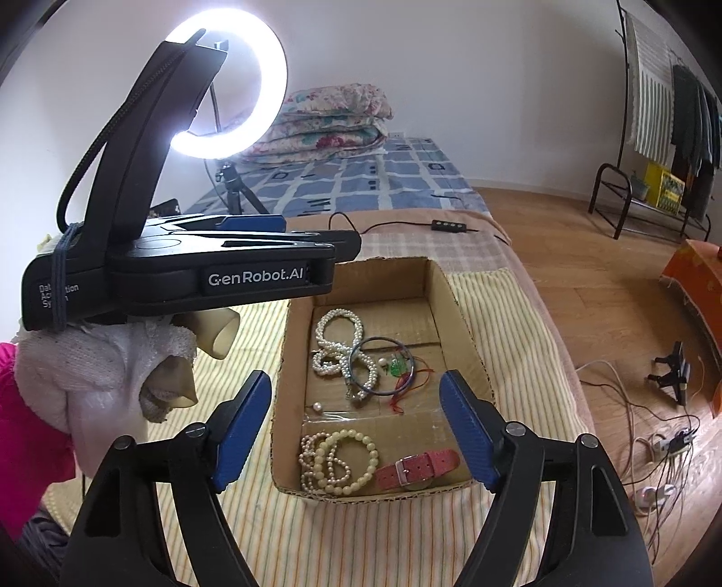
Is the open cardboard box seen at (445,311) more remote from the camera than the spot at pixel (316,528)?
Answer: Yes
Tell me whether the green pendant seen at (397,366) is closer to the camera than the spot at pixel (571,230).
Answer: Yes
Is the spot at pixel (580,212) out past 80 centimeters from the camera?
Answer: Yes
